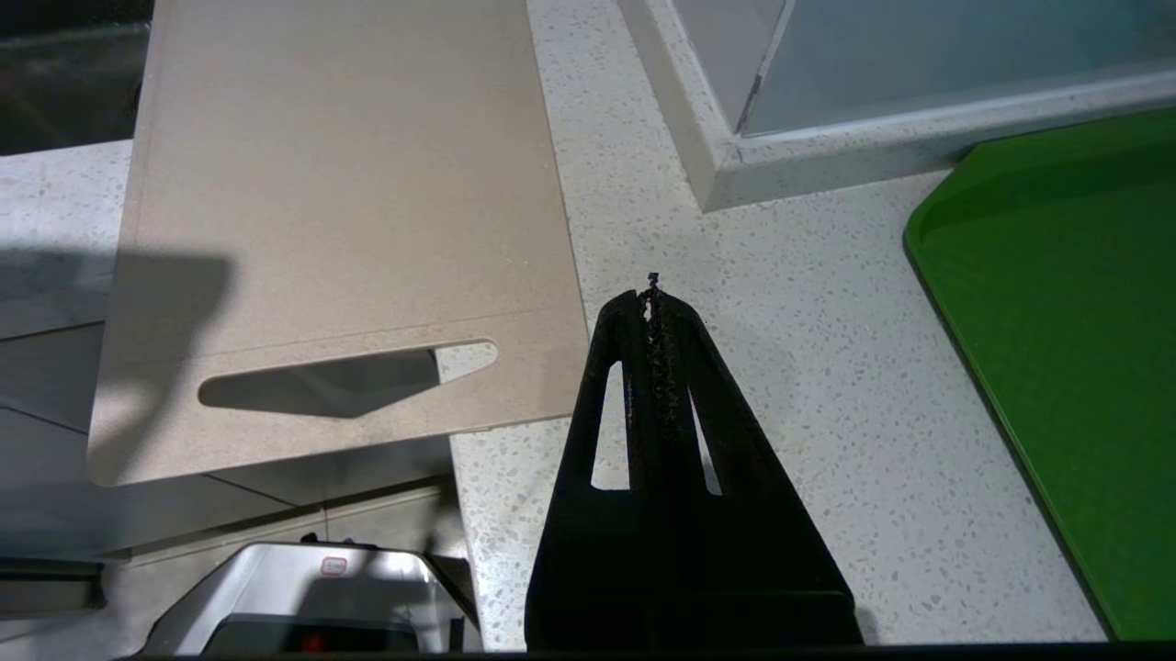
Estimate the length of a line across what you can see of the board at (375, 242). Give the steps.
Actual size: about 25.1 cm
Opposite edges: (119, 242), (571, 242)
Size in the image = 571 - 119 = 452 px
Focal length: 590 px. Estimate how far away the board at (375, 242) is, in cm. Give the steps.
Depth = focal length * actual size / size in the image = 590 * 25.1 / 452 = 32.8 cm
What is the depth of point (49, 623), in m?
0.807
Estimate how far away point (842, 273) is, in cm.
32.8
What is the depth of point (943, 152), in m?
0.352
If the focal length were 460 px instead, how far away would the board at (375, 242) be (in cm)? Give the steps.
Depth = focal length * actual size / size in the image = 460 * 25.1 / 452 = 25.5 cm
